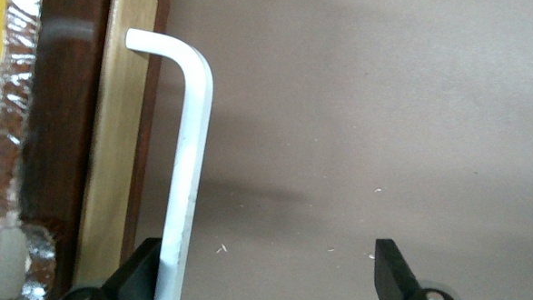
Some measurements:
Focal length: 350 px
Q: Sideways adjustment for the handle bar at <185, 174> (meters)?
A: left by 0.028 m
